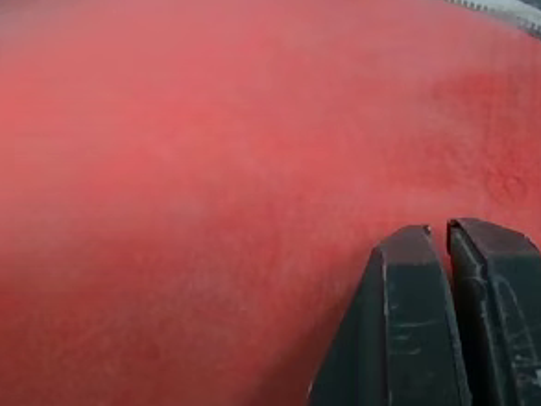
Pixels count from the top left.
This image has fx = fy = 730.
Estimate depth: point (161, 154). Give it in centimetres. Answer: 11.9 centimetres
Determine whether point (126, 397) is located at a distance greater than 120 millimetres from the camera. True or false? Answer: false
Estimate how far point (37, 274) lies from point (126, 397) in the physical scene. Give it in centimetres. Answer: 2.4 centimetres
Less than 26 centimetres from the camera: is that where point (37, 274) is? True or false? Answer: true
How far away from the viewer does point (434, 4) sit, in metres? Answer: 0.137 metres
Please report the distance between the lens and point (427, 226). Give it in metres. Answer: 0.103 metres
